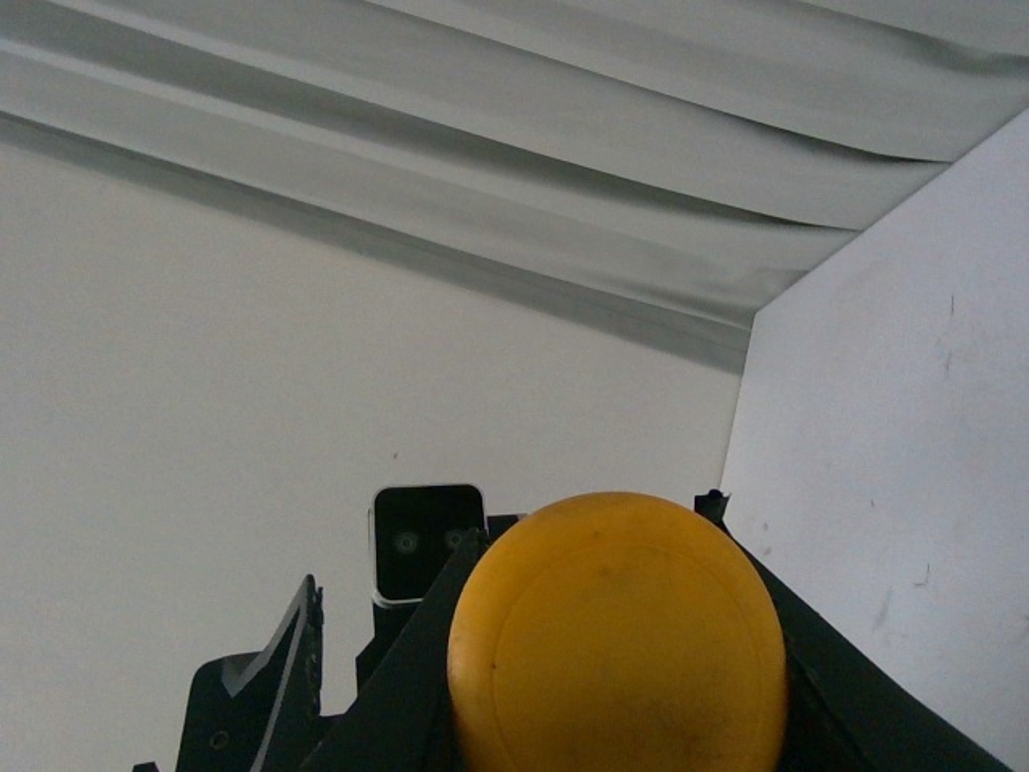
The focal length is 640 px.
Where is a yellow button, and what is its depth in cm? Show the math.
Position in the image: (616, 636)
Edges: (450, 632), (780, 632)
Apparent size = 780 - 450 = 330 px
True size ≈ 3.6 cm
Distance = focal length × true size / apparent size = 640 × 3.6 / 330 = 7.0 cm
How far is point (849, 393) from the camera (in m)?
0.61
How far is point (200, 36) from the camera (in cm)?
56.5
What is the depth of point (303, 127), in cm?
67.2
